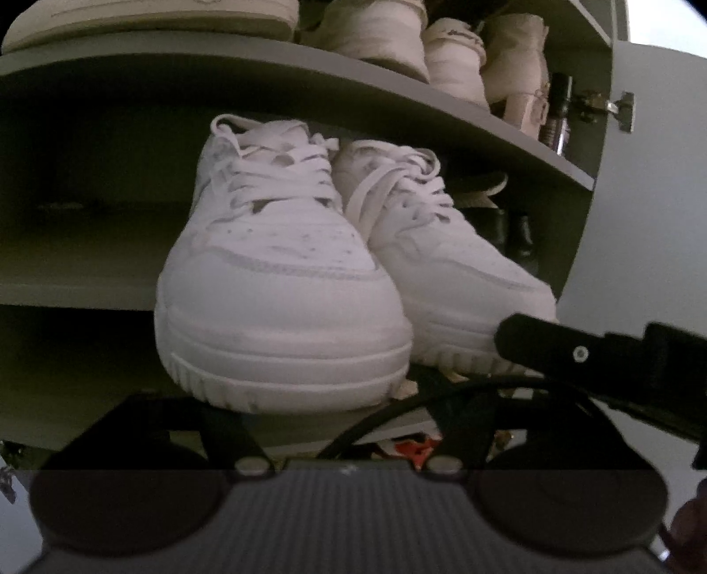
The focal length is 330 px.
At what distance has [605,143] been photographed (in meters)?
0.278

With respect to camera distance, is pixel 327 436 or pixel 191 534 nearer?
pixel 191 534

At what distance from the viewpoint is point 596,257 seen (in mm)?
308

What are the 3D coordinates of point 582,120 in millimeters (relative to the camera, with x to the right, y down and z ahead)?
(305, -229, 302)

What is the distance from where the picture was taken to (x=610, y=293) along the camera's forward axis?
0.292m

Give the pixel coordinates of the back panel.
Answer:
(112, 145)

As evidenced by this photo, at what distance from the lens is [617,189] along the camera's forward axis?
27.0 centimetres

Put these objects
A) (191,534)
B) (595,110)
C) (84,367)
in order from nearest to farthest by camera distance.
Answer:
(191,534) < (595,110) < (84,367)

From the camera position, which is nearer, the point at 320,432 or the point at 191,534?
the point at 191,534

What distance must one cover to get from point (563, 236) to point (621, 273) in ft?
0.316

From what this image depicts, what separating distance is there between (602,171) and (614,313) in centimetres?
17.0

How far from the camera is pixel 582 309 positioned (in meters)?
0.329

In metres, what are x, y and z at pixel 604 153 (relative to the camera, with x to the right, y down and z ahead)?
(0.311, -0.172, 0.280)

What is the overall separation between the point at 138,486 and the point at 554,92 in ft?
1.708

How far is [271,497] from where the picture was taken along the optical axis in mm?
51

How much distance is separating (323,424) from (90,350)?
1.151 ft

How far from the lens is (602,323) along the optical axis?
30.3 centimetres

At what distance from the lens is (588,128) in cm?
29.6
